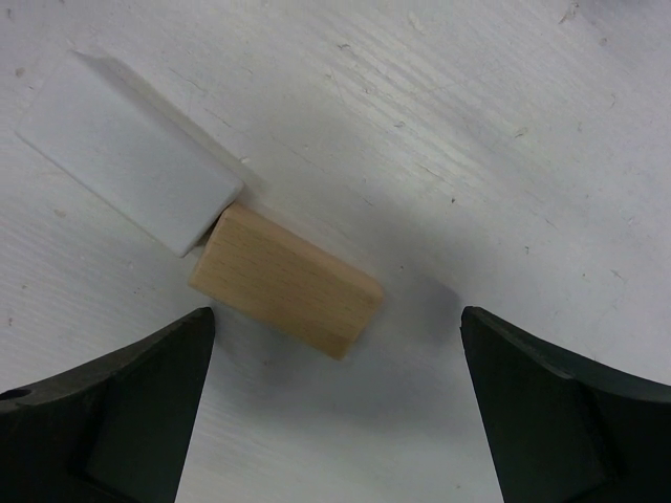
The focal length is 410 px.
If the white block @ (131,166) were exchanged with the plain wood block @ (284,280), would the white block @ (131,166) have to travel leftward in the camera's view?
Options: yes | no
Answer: no
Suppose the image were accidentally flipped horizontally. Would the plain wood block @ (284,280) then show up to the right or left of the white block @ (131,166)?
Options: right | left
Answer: left
